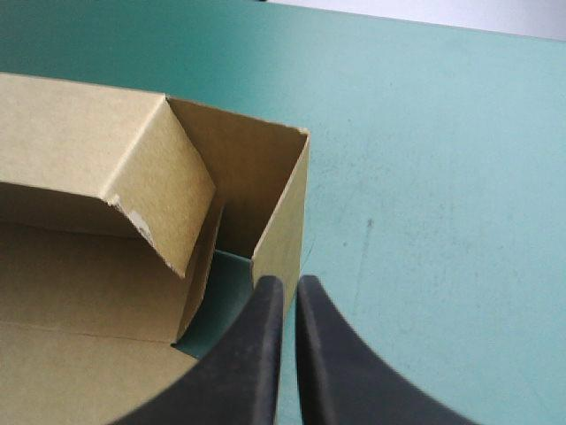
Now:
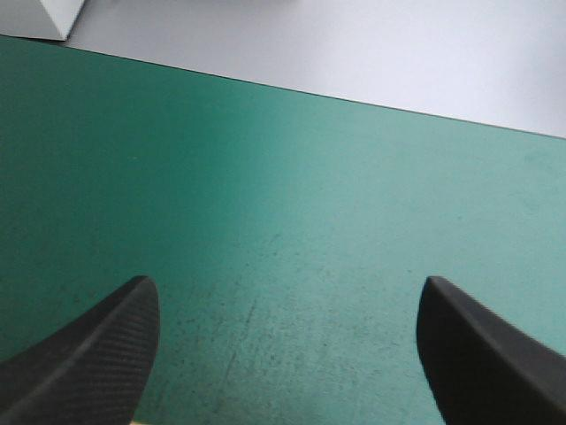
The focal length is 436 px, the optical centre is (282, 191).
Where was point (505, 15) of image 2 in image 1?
out of view
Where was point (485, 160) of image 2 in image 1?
[412, 45]
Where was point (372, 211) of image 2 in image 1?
[320, 79]
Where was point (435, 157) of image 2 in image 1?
[372, 43]
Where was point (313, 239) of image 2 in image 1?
[270, 98]
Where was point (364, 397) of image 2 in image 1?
[313, 199]
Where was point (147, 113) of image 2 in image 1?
[121, 15]
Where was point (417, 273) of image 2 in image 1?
[357, 118]
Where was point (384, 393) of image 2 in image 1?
[329, 195]
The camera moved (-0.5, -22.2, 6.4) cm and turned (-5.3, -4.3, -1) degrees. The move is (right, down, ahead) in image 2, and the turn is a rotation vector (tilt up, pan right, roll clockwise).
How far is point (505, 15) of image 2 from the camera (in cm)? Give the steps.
Same point in image 1: out of view, so can't triangulate
Depth ~ 64.5 cm
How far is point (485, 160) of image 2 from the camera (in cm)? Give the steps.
Same point in image 1: (412, 45)
Lens distortion: small
Without the rotation = (412, 45) rotated by (5.3, 4.3, 1) degrees = (457, -3)
Parallax in y = -3 - 160 = -163 px
Pixels from centre = -3 - 191 = -194 px
Depth = (focal length * move down - pixels from centre * move ahead) / parallax = (436 * (-22.2) - (-194) * 6.4) / (-163) = (-9679.2 - (-1241.6)) / (-163) = -8437.6 / (-163) = 51.8 cm
